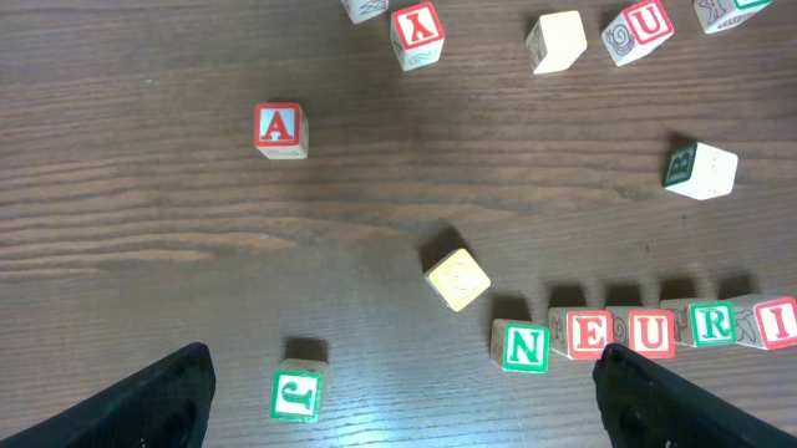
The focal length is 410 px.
Question: So if I just push forward from here, do I pass within 40 millimetres of the yellow-faced cube near column 457, row 279?
Answer: No

Question: Relative to my fingertips, how far to the side is the green-lettered cube near column 297, row 393 (millimeters)?
Answer: 64 to the left

Question: What's the along-axis gap between the gripper tips and the green-lettered cube near column 297, row 393 (millimeters)? Just the number.
Answer: 106

Question: Based on the wrist camera, what up or down move of the end effector aligns it with the green-lettered cube near column 297, row 393 (millimeters)?
Answer: 131 down

Question: How deep is the yellow-faced cube near column 457, row 279 relative to the fingertips, in the gripper's pointing direction (millimeters)? Just the number.
Answer: 148

